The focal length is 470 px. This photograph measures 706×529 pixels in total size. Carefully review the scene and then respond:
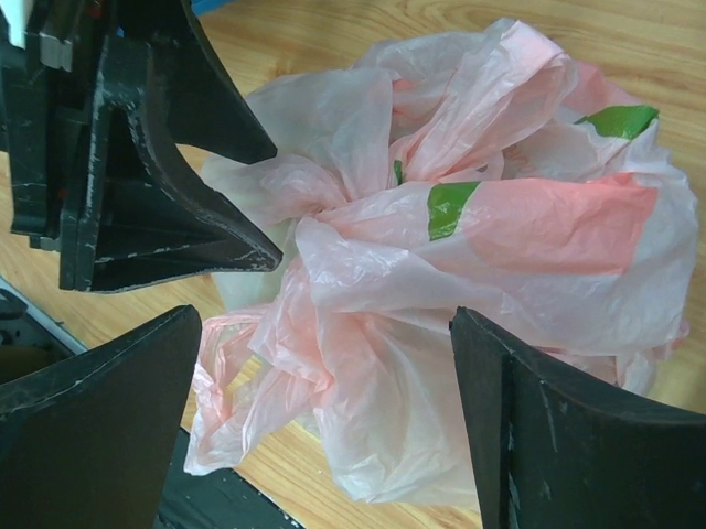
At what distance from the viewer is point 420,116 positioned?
8.46 inches

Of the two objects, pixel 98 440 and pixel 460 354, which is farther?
pixel 460 354

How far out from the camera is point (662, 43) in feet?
0.979

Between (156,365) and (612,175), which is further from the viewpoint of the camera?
(612,175)

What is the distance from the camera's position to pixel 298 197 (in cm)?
21.2

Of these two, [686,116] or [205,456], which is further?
[686,116]

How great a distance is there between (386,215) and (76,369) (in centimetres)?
11.4

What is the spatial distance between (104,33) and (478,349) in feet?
0.461

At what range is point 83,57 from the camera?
135 mm

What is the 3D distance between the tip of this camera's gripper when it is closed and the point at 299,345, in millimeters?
47

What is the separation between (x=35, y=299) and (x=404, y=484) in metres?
0.409

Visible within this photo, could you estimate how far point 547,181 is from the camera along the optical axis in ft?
0.553

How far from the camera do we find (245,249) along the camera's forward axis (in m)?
0.192

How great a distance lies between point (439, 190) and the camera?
0.557 feet

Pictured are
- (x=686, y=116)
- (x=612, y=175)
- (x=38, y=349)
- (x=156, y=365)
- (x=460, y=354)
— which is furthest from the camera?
(x=38, y=349)

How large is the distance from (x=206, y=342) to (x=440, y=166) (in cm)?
13.4

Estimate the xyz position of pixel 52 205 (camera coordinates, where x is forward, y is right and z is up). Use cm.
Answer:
(15.6, -10.2, 2.0)

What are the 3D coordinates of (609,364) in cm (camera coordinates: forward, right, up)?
(20.0, 10.7, -4.2)

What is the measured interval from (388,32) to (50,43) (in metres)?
0.300

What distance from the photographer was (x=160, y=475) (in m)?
0.118

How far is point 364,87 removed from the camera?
0.221m

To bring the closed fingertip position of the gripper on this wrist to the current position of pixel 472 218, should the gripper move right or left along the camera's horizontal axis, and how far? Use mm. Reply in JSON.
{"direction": "right", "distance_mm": 51}

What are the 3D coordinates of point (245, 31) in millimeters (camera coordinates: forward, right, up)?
(410, -95, 205)

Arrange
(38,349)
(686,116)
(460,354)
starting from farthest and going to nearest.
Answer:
(38,349) → (686,116) → (460,354)

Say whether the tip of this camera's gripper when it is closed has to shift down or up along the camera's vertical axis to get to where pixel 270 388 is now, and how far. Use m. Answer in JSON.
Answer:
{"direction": "down", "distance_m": 0.035}

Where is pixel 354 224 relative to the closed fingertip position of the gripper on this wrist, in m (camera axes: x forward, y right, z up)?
(0.032, 0.011, 0.033)

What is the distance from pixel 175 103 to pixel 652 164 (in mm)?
195
